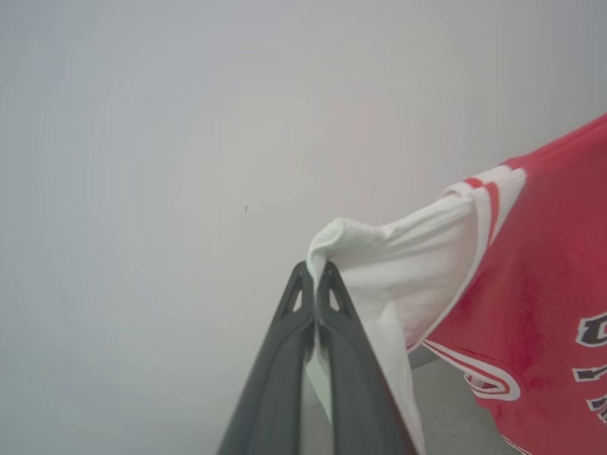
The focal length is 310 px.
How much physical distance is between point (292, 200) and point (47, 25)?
0.34 m

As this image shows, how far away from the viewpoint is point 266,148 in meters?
0.42

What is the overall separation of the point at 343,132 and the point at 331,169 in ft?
0.17

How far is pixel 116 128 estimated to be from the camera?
1.304 feet

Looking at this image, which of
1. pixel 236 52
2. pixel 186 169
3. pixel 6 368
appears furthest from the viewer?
pixel 6 368

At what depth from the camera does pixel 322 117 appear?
1.318ft

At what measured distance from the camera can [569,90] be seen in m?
0.40

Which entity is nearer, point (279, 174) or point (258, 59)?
point (258, 59)

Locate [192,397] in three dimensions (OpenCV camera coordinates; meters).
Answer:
(-0.223, 0.343, 0.615)

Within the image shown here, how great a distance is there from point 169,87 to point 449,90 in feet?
1.14

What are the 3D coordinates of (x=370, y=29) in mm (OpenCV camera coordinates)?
(77, -225, 353)

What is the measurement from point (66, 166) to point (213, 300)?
0.940 ft

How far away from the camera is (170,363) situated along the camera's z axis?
0.61 m

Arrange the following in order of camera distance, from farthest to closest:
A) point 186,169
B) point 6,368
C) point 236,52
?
1. point 6,368
2. point 186,169
3. point 236,52

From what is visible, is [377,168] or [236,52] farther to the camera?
[377,168]

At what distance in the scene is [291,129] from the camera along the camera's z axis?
408mm

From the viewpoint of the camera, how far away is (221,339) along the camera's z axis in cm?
58.9

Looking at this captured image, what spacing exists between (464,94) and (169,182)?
0.41 m

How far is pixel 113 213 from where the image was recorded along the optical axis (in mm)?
454

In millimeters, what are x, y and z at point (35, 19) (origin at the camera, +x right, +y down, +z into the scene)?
(-288, -224, 337)

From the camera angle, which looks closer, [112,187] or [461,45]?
[461,45]

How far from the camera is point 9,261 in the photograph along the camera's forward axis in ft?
1.58

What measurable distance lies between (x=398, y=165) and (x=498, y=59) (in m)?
0.18
